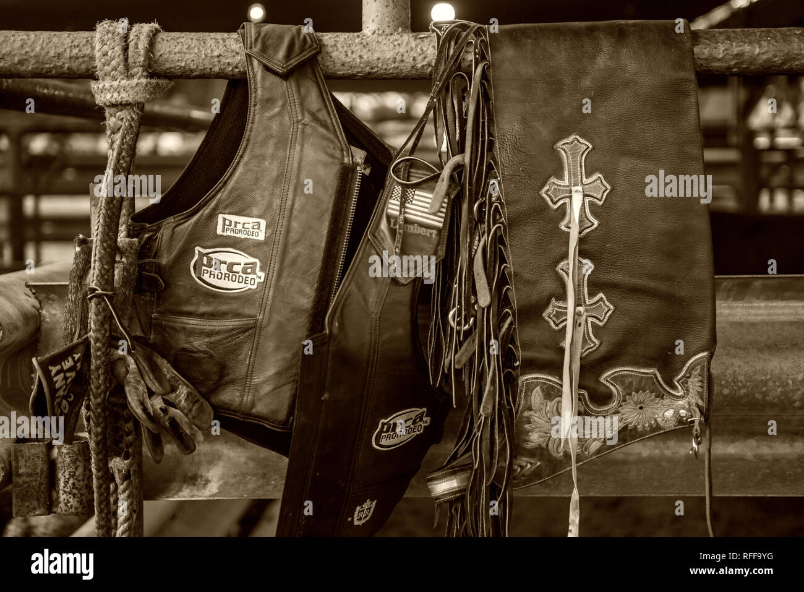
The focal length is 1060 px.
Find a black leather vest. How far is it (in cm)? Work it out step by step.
Location: (257, 235)
Edge pixels: (216, 416), (305, 33)
Size in pixels = √((305 − 216)² + (416 − 33)²) = 393 px
Real size ≈ 57.3 cm
Depth = focal length × real size ÷ size in pixels = 1060 × 57.3 ÷ 393 = 154.5 cm
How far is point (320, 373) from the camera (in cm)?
149.6
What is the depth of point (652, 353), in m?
1.499
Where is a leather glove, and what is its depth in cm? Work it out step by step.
Location: (153, 396)
Edge pixels: (115, 349), (195, 449)
Size in pixels = √((195 − 115)² + (449 − 349)²) = 128 px
Real size ≈ 17.8 cm
Depth = focal length × real size ÷ size in pixels = 1060 × 17.8 ÷ 128 = 147.4 cm
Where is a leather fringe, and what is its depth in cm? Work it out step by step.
Location: (476, 291)
Edge pixels: (460, 21), (484, 532)
Size in pixels = √((484 − 460)² + (532 − 21)²) = 512 px
Real size ≈ 72.1 cm
Depth = focal length × real size ÷ size in pixels = 1060 × 72.1 ÷ 512 = 149.3 cm
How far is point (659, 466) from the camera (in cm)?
170.1
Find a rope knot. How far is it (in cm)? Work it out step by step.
Location: (125, 64)
Edge pixels: (118, 23), (129, 104)
Size in pixels = √((129 − 118)² + (104 − 23)²) = 82 px
Real size ≈ 11.5 cm
Depth = focal length × real size ÷ size in pixels = 1060 × 11.5 ÷ 82 = 148.7 cm
